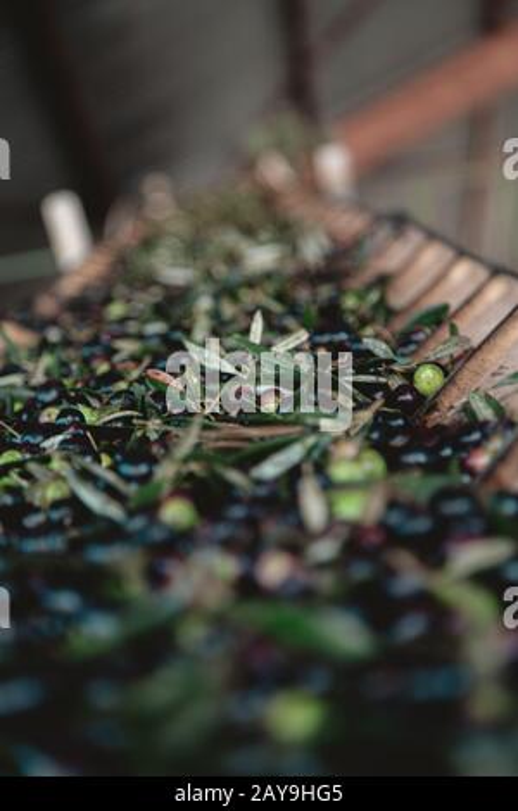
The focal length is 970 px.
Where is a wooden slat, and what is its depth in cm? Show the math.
Position in the image: (448, 290)
Opposite edges: (391, 326), (484, 266)
Apparent size = √((484 − 391)² + (326 − 266)²) = 111 px
True size ≈ 7.6 cm
Depth = focal length × true size / apparent size = 970 × 7.6 / 111 = 66.4 cm
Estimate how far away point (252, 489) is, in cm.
43.9
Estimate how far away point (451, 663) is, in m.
0.357
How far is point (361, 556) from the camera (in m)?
0.392
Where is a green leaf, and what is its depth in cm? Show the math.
Position in the image: (311, 628)
Opposite edges: (239, 611), (375, 646)
Apparent size = √((375 − 239)² + (646 − 611)²) = 140 px
True size ≈ 5.2 cm
Depth = focal length × true size / apparent size = 970 × 5.2 / 140 = 36.0 cm
